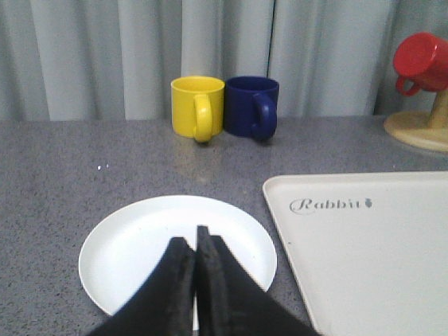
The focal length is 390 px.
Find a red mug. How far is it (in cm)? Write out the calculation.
Position in the image: (420, 60)
Edges: (420, 33), (420, 88)
Size in the image = 88 − 33 = 55 px
True size ≈ 7.8 cm
Depth = focal length × true size ÷ size in the image = 390 × 7.8 ÷ 55 = 55.3 cm
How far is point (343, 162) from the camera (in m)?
0.57
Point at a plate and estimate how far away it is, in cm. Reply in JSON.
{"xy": [123, 248], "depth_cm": 40.5}
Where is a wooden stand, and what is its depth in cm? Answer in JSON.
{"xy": [420, 129], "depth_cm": 64.1}
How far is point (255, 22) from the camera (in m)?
0.64
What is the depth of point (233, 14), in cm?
64.8
